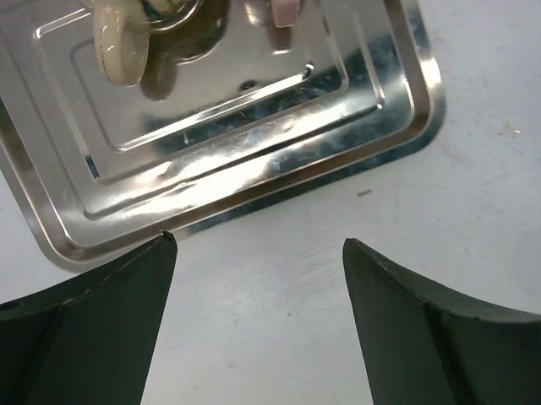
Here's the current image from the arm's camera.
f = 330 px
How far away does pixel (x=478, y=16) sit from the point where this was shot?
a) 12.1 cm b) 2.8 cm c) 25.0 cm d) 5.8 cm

c

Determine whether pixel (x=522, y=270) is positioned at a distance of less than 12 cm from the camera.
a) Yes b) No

b

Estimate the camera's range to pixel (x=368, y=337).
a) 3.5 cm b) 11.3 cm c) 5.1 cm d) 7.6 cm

b

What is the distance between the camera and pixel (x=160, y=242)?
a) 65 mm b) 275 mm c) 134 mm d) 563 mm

c

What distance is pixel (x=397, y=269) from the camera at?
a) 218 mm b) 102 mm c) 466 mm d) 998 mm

b

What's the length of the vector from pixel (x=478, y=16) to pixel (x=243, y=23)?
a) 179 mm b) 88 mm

a

